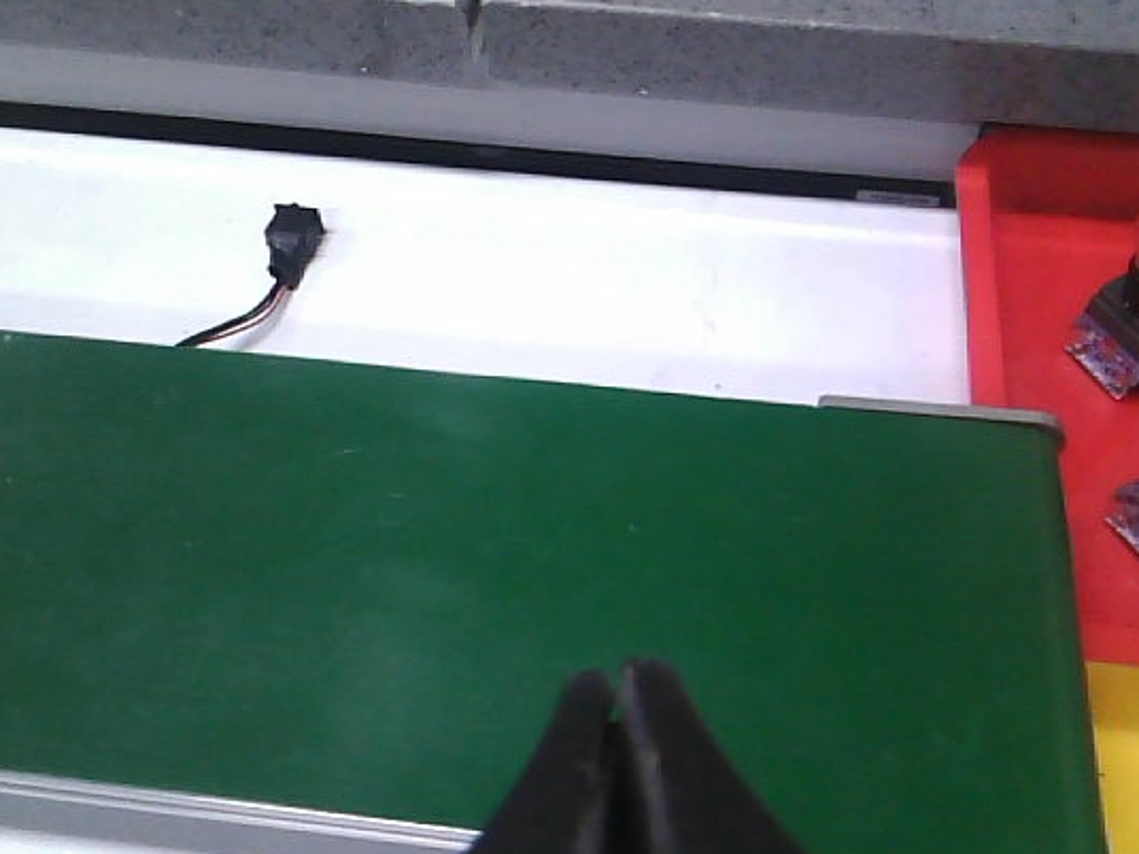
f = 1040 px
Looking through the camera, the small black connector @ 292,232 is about 47.0 cm away.
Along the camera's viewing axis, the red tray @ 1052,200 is 46.9 cm out.
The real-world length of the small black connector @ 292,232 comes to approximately 3.5 cm.
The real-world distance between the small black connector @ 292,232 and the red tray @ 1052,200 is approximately 33.9 cm.
